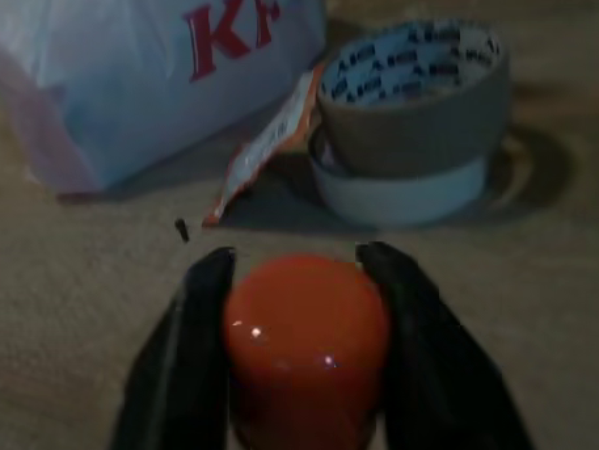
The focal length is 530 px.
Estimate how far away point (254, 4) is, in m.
0.29
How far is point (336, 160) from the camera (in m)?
0.22
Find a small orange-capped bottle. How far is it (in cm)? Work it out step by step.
Pixel: (304, 348)
Edges: (231, 367), (381, 378)
Span in pixels = √((381 − 231)² + (378 − 367)²) = 150 px
Real span ≈ 2.2 cm
Depth = focal length × real span ÷ span in pixels = 530 × 2.2 ÷ 150 = 7.8 cm
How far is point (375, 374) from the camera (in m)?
0.07
